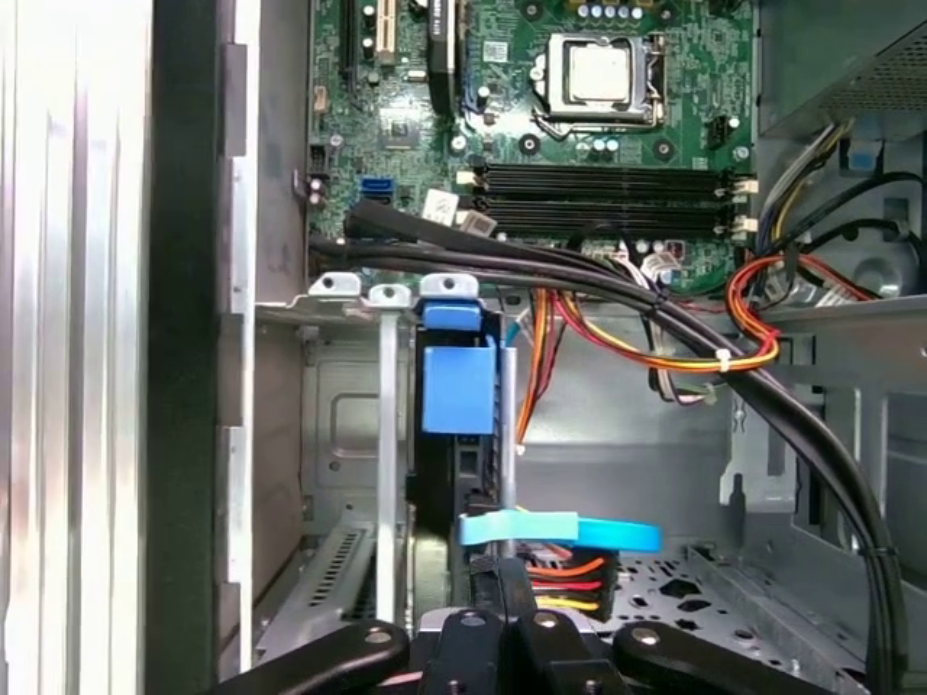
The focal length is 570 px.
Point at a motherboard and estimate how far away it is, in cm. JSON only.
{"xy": [587, 126], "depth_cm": 31.4}
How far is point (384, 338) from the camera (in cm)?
17.6
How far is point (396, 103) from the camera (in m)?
0.31
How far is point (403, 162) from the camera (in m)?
0.31
